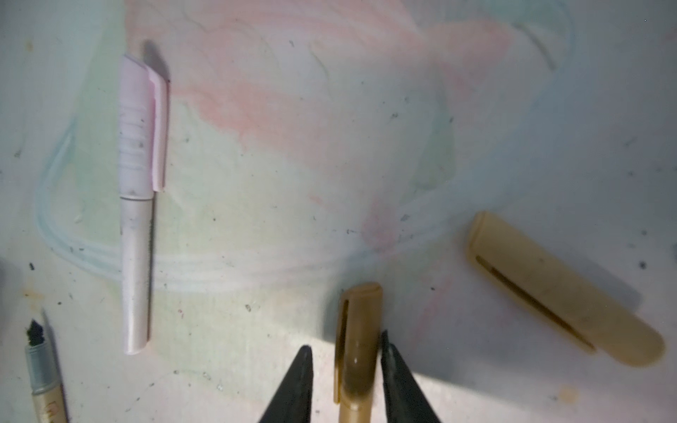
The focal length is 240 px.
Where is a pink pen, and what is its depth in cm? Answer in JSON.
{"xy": [142, 122], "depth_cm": 10.6}
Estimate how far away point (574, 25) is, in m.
0.071
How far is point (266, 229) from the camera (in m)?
0.106
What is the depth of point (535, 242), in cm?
8.0
